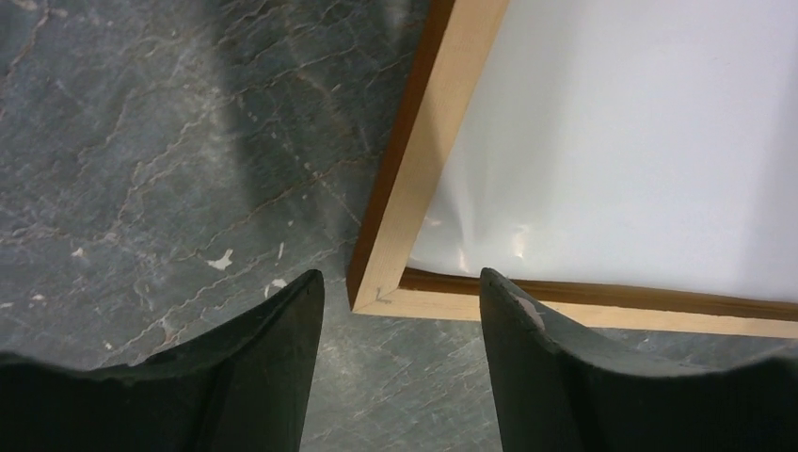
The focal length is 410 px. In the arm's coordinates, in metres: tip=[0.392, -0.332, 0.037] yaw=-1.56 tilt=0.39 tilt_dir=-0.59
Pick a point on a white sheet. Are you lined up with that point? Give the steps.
White sheet: at (619, 183)
Where the gripper would land: (397, 271)
Error right in the image ≈ 0.100 m
Error up in the image ≈ 0.018 m
Image right, in the arm's axes = (cos(yaw), sin(yaw)) = (cos(-1.56), sin(-1.56)) = (0.011, -1.000)
Image up, in the arm's axes = (-sin(yaw), cos(yaw)) = (1.000, 0.011)
Move = error right × image right + error up × image up = 0.100 × (0.011, -1.000) + 0.018 × (1.000, 0.011) = (0.019, -0.100) m
New position = tip + move = (0.392, -0.332) + (0.019, -0.100) = (0.411, -0.432) m
Distance to move = √(0.019² + (-0.100)²) = 0.102 m
Lined up (within 0.02 m)? 0.102 ≥ 0.02, so no
